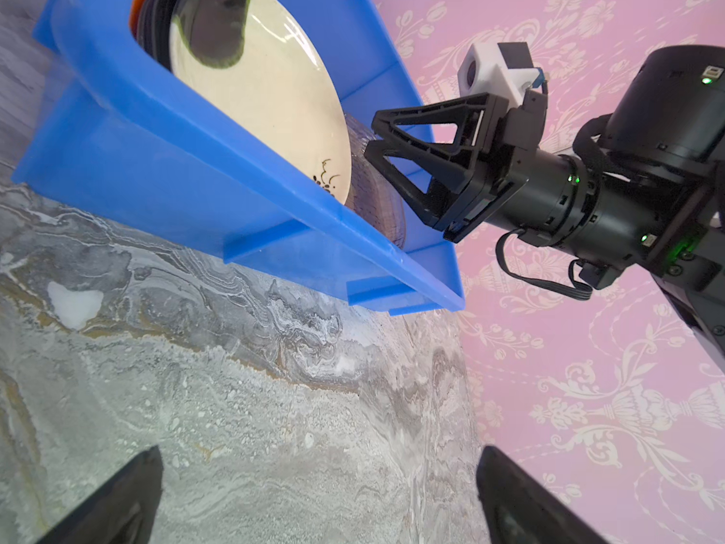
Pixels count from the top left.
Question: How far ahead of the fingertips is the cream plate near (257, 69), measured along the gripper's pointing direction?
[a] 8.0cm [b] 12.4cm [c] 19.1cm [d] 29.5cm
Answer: [c] 19.1cm

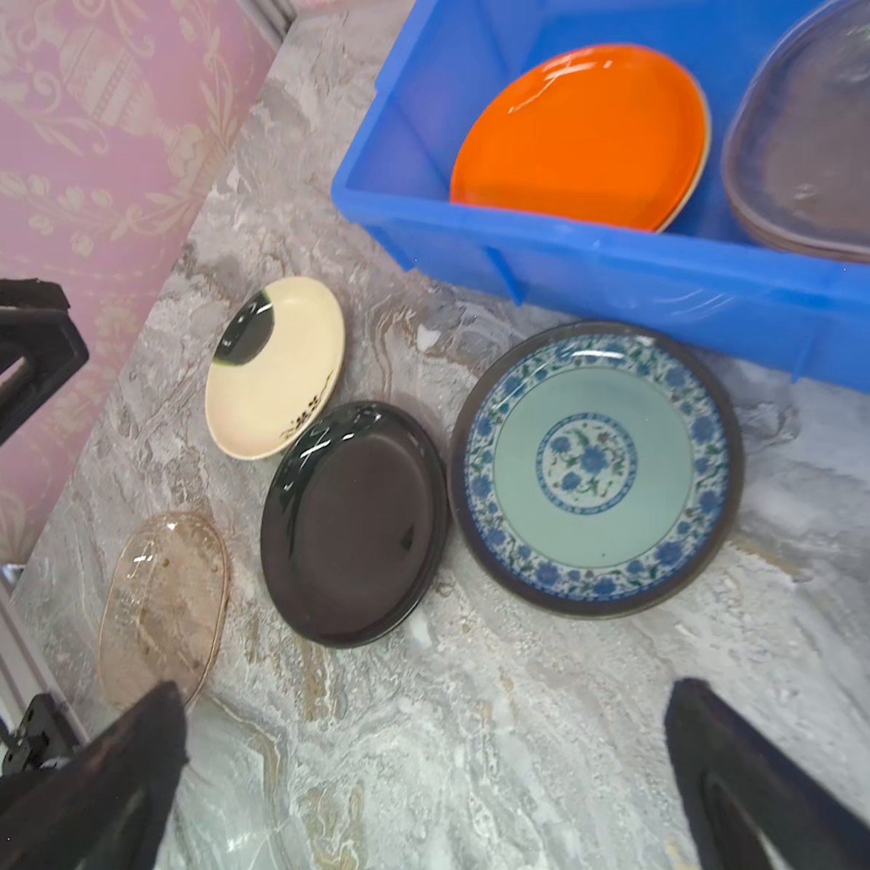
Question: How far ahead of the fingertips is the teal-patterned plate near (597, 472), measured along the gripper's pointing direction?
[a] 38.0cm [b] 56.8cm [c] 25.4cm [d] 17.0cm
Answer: [d] 17.0cm

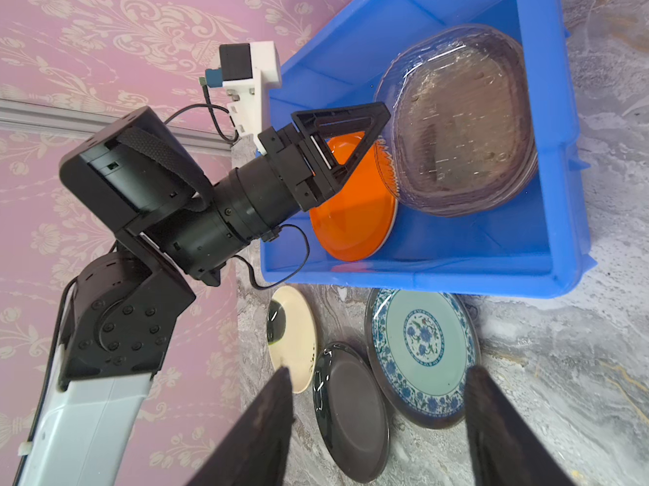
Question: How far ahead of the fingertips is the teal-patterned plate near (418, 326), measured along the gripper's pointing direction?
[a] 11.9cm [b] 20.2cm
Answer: [b] 20.2cm

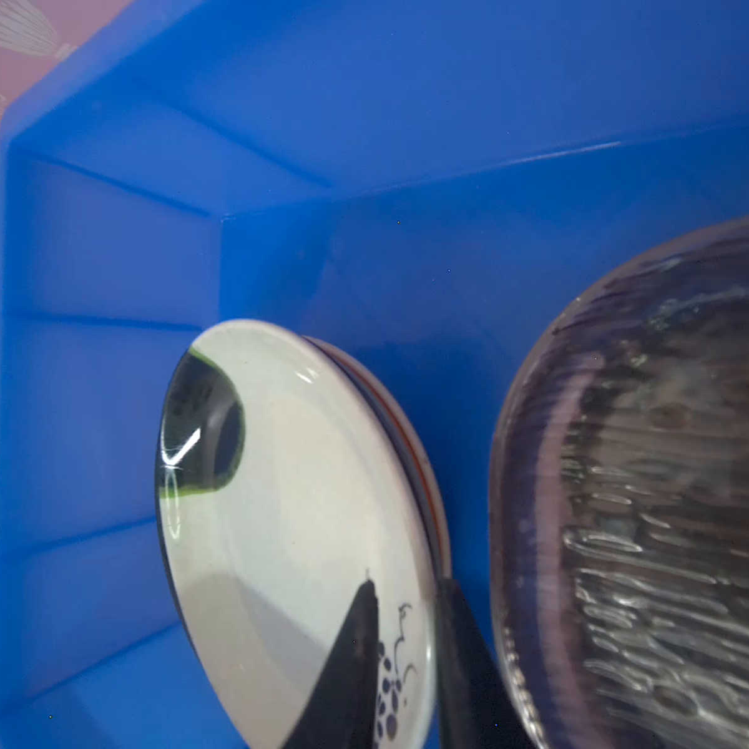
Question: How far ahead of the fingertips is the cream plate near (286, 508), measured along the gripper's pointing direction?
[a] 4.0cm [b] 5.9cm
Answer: [b] 5.9cm

